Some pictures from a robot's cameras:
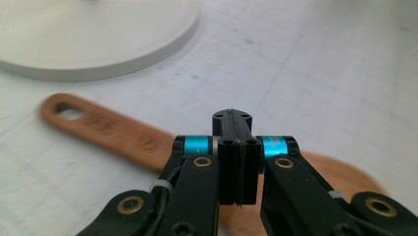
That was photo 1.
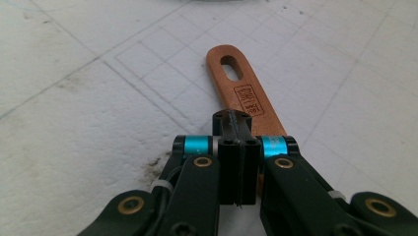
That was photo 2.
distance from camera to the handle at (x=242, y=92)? 4 inches
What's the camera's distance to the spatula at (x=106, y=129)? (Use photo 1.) 5 inches
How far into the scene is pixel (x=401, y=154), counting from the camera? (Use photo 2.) 5 inches
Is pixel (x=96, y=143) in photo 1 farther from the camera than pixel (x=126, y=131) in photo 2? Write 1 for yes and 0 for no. 1
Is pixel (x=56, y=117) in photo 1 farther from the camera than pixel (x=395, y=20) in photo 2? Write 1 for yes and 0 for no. 0
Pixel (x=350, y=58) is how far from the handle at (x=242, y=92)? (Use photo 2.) 4 inches
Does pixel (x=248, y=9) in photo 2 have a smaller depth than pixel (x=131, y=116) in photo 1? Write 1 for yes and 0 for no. 0
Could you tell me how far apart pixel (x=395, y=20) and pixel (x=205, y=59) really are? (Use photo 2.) 7 inches
